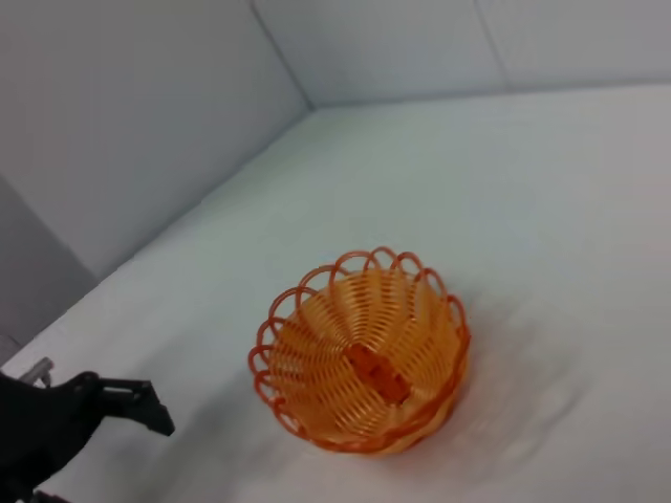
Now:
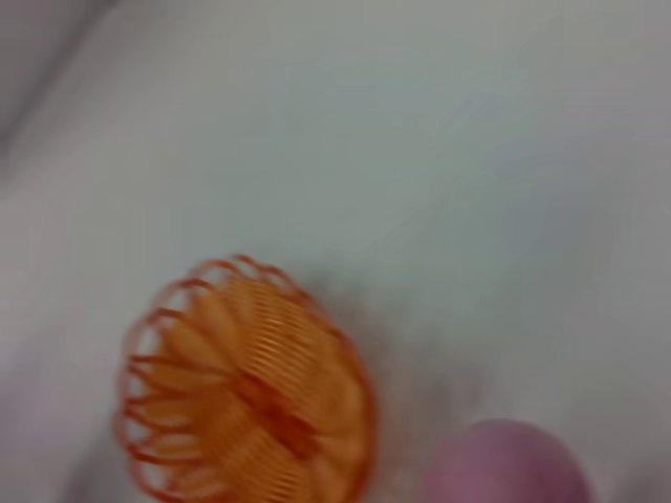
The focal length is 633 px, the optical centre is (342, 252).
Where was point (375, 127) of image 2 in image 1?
[508, 182]
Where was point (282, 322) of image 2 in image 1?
[400, 304]
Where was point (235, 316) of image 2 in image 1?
[360, 300]
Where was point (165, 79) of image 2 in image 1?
[334, 154]
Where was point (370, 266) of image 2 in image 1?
[485, 278]
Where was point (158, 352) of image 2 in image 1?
[291, 318]
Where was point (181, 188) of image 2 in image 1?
[332, 226]
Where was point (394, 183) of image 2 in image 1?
[517, 220]
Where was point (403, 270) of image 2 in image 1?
[513, 281]
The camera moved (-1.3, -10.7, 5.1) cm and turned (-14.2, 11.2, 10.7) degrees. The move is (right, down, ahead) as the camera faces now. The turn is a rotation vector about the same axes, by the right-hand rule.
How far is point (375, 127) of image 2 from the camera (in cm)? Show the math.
Match in image 1: (508, 182)
Lens distortion: small
Without the rotation = (508, 182) rotated by (14.2, -11.2, -10.7) degrees = (356, 1)
Parallax in y = 1 - 127 = -126 px
Pixels from centre = 1 - 252 = -251 px
Depth = (focal length · move down - pixels from centre · move ahead) / parallax = (633 · (-10.7) - (-251) · 5.1) / (-126) = (-6773.1 - (-1280.1)) / (-126) = -5493 / (-126) = 43.6 cm
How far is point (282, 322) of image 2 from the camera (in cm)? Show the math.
Match in image 1: (400, 304)
Lens distortion: small
Without the rotation = (400, 304) rotated by (14.2, -11.2, -10.7) degrees = (270, 146)
Parallax in y = 146 - 322 = -176 px
Pixels from centre = 146 - 252 = -106 px
Depth = (focal length · move down - pixels from centre · move ahead) / parallax = (633 · (-10.7) - (-106) · 5.1) / (-176) = (-6773.1 - (-540.6)) / (-176) = -6232.5 / (-176) = 35.4 cm
